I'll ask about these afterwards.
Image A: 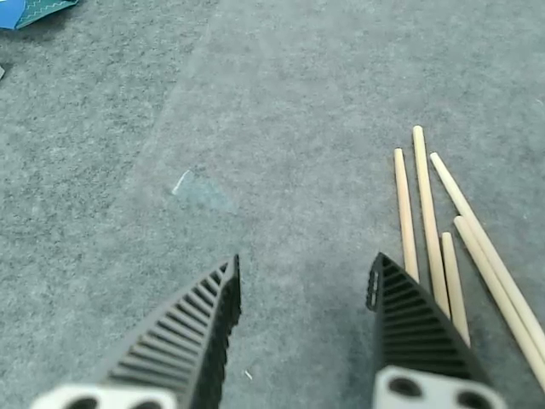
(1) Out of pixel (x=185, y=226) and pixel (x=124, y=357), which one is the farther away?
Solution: pixel (x=185, y=226)
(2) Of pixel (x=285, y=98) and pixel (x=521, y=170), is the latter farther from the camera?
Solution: no
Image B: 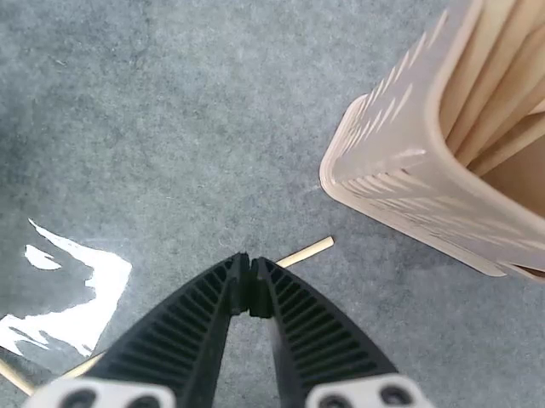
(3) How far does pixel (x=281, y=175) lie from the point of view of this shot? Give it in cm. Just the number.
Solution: 24.7
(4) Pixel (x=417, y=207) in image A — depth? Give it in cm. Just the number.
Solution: 20.9
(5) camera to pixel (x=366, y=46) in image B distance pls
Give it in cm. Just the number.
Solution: 25.0
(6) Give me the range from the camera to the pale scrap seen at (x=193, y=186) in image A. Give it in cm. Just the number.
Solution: 23.7
